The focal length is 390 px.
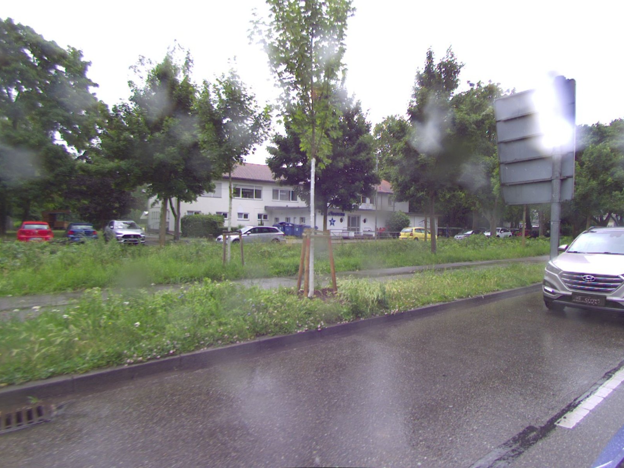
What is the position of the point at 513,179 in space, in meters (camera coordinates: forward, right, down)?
(15.59, 8.33, -2.15)

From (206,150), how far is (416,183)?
325 inches

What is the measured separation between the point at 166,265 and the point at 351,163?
14.7 metres

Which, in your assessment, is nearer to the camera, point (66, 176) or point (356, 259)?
point (356, 259)

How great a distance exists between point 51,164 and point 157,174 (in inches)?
670

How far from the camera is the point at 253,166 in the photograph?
49.4 metres

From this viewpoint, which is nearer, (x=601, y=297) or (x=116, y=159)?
(x=601, y=297)

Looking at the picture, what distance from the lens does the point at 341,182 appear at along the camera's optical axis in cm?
2156

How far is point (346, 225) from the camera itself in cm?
4094

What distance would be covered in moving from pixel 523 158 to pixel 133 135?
16100mm

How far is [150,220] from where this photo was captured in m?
48.6

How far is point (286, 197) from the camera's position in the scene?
5077cm

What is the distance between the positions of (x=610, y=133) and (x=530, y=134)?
39.2 metres

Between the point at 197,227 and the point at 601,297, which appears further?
the point at 197,227

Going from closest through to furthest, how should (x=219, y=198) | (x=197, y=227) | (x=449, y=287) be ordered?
(x=449, y=287), (x=197, y=227), (x=219, y=198)

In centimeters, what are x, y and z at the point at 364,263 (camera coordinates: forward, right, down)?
(1404, 195, 103)

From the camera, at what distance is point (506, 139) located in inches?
612

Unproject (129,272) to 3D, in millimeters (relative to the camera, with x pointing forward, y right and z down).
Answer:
(9657, -4440, 905)

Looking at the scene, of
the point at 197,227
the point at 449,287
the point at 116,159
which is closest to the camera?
the point at 449,287

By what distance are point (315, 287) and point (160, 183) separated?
12583 millimetres

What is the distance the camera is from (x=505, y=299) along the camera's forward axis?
9.17m

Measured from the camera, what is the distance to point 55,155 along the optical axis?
98.2 feet

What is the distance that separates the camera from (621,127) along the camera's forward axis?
43285 mm
